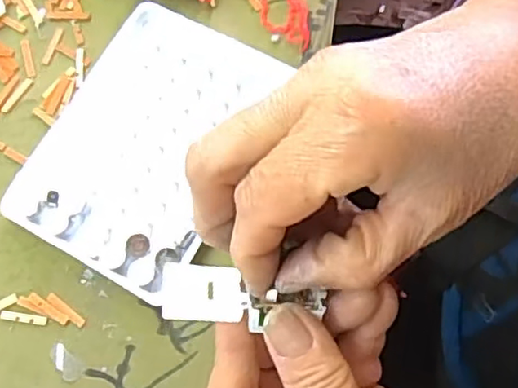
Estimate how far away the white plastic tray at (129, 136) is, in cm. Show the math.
Edges: (217, 30), (77, 260)
Physical size ≈ 13.1 cm
Size in pixels = √((217 − 77)² + (260 − 30)²) = 269 px
Focal length ≈ 630 px
Distance = focal length × physical size ÷ size in pixels = 630 × 13.1 ÷ 269 = 30.7 cm
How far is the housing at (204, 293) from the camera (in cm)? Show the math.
Edges: (160, 291), (248, 296)
Physical size ≈ 3.0 cm
Size in pixels = √((248 − 160)² + (296 − 291)²) = 88 px
Distance = focal length × physical size ÷ size in pixels = 630 × 3.0 ÷ 88 = 21.5 cm
